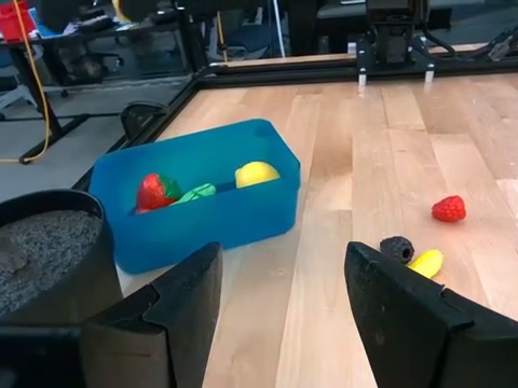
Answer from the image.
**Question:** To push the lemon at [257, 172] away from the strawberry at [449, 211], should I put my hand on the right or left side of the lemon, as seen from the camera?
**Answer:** right

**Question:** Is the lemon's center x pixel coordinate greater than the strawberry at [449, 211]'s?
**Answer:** no

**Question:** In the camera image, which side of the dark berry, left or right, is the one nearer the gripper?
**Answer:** left

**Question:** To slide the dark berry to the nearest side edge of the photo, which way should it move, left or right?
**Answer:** right

